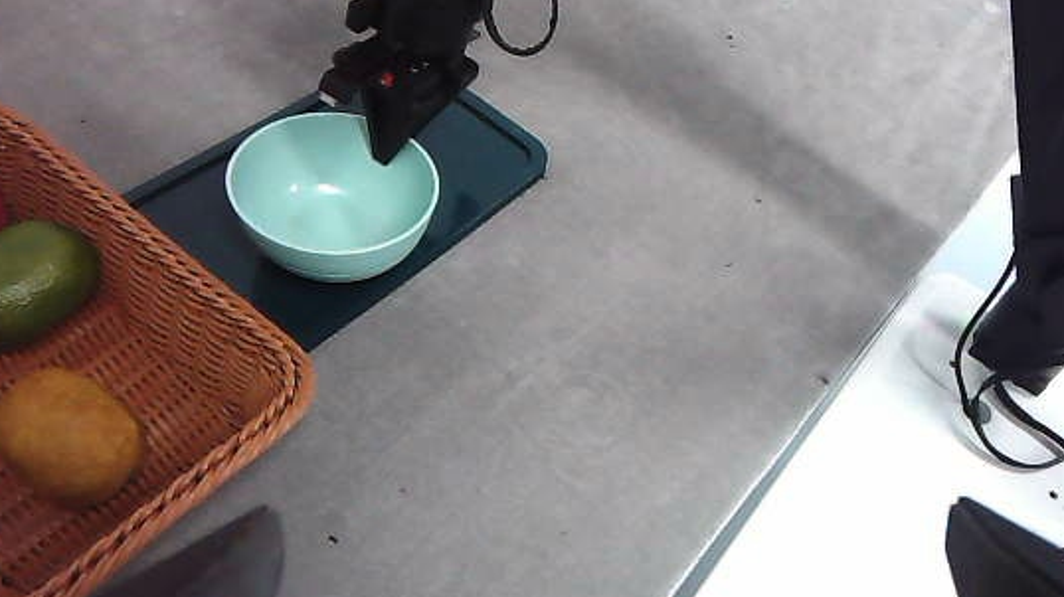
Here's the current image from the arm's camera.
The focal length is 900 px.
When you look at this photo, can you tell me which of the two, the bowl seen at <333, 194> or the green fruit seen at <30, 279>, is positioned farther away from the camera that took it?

the bowl

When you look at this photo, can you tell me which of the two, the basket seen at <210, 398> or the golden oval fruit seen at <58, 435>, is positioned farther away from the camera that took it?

the basket

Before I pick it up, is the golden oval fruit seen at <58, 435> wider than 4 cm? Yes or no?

yes

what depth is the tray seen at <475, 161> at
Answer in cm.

I'd estimate 65.2 cm.

